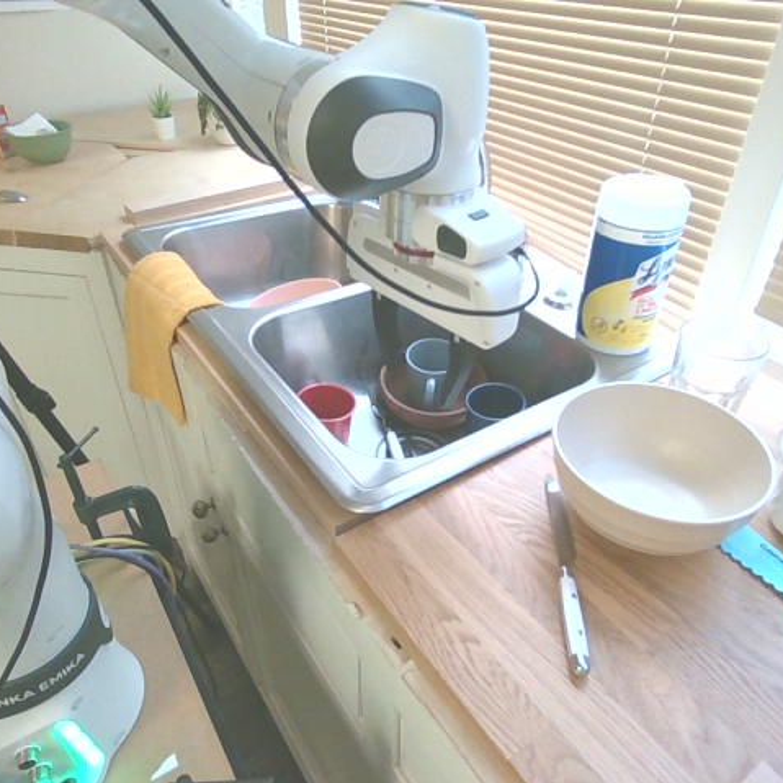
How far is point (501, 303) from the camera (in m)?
0.527
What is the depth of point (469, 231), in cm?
50.8
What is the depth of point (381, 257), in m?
0.612
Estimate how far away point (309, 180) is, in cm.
46.8
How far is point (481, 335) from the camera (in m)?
0.559
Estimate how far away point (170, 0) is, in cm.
43.1
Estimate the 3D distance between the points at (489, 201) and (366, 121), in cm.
15.3
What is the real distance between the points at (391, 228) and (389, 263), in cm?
6.2
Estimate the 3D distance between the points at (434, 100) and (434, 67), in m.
0.026
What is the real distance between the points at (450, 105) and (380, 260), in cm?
17.2
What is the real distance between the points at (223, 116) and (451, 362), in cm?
28.9
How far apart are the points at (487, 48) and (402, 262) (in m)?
0.190
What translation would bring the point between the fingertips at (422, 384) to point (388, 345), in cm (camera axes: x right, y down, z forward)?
-3.6, -4.1, -0.3
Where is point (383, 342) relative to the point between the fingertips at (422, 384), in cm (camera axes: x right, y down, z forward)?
-4.1, -4.5, 0.1
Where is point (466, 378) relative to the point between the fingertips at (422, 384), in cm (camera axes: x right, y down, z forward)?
4.0, -0.6, -4.7
